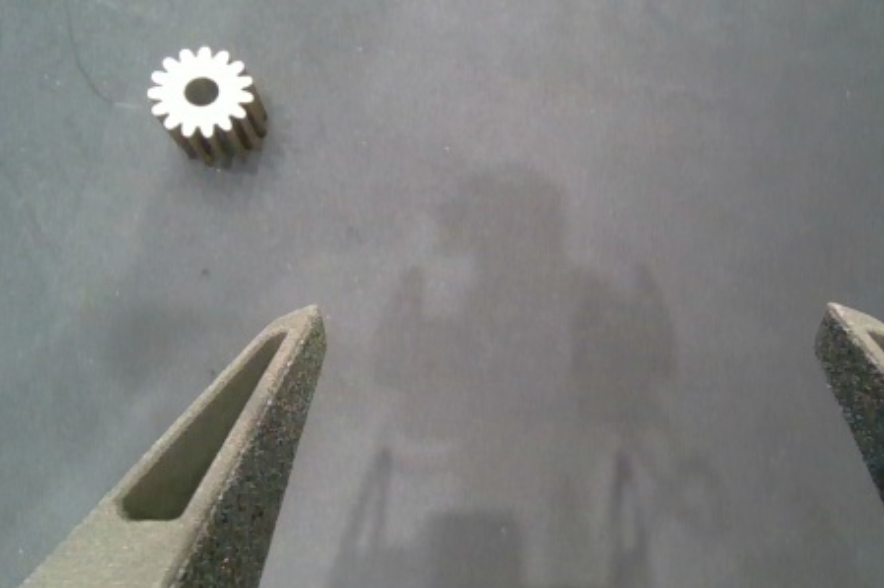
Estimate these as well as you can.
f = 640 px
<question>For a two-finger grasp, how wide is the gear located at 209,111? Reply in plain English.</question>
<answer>Just about 1.6 inches.</answer>
